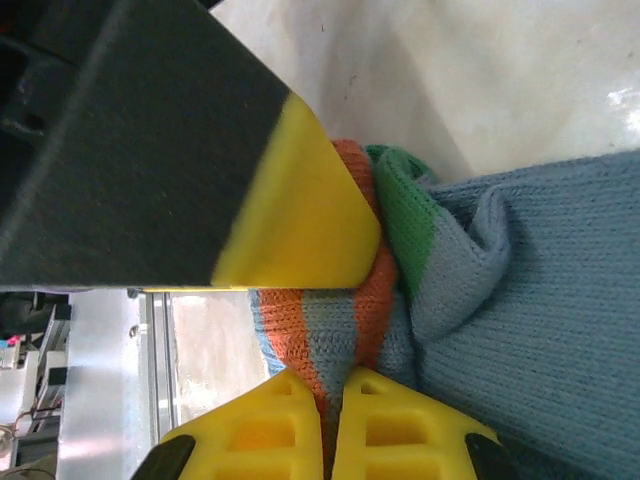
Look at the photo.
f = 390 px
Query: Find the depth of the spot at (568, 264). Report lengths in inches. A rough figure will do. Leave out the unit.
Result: 3
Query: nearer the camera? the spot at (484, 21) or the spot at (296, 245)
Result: spot at (296, 245)
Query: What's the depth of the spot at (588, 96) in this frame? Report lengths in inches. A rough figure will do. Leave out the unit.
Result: 3
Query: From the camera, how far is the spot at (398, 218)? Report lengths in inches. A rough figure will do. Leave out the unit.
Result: 4
